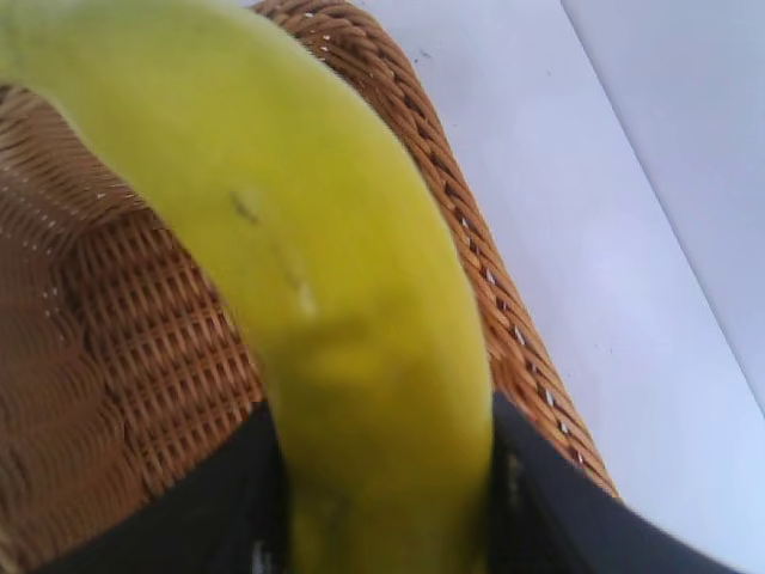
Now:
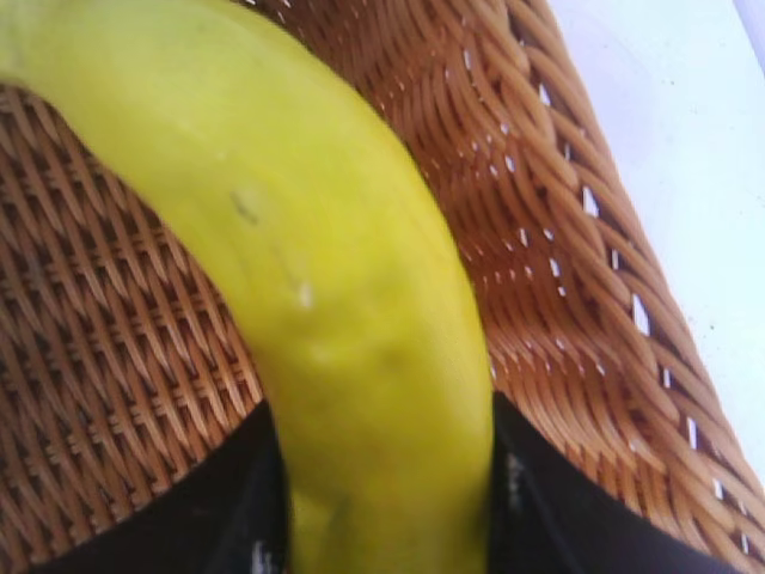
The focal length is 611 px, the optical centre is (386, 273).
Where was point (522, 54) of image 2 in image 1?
[451, 202]
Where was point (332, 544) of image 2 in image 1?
moved
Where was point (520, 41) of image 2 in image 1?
[450, 196]
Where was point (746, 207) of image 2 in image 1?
[633, 268]
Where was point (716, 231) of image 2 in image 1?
[612, 285]
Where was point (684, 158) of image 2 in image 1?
[586, 236]
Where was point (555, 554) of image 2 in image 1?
on the gripper
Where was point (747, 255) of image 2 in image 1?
[635, 300]
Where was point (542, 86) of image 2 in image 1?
[461, 218]
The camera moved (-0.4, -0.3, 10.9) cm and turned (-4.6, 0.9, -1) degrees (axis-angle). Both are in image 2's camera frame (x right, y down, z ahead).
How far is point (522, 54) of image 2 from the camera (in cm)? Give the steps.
Match in image 1: (451, 202)
Lens distortion: small
With the camera's turn undone = (451, 202) rotated by (4.6, -0.9, 1) degrees = (444, 153)
Disparity in y = 153 - 54 = 99 px
Pixels from centre = 153 - 273 = -120 px
Depth = (focal length · move down - pixels from centre · move ahead) / disparity = (611 · (-0.3) - (-120) · 10.9) / 99 = (-183.3 - (-1308)) / 99 = 1124.7 / 99 = 11.4 cm
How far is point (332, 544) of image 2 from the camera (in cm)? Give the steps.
Match in image 1: it moved, so can't triangulate
Estimated depth ≈ 9.1 cm
